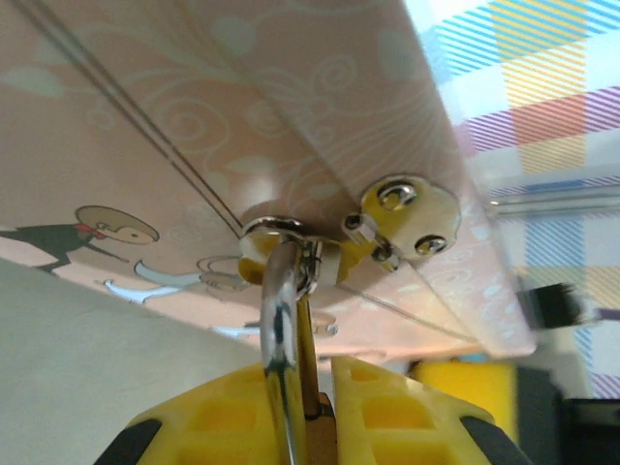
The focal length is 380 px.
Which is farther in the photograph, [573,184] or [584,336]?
[573,184]

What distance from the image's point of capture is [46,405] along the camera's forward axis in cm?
11.8

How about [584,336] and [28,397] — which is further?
[584,336]

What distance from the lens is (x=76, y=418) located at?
12.5 centimetres

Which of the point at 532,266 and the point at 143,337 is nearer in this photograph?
the point at 143,337

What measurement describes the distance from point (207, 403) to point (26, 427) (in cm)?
8.4

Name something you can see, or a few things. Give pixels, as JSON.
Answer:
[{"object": "pink tin", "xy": [195, 117]}, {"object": "clasp", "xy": [403, 215]}, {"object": "padlock", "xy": [281, 329]}]

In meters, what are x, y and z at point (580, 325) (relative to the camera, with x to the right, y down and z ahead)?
(0.147, 0.049, 0.200)

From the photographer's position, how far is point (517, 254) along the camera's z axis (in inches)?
27.98

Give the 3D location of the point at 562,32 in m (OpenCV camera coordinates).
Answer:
(0.289, -0.226, 0.422)

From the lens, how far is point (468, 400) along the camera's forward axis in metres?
0.144

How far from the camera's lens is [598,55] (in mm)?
440

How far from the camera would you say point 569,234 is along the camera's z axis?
2.222 ft

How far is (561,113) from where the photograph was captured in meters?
0.526

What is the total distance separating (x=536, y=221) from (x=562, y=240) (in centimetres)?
5.7

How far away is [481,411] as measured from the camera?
2.56 inches

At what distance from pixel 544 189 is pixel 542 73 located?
286 millimetres

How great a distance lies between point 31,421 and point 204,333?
69mm
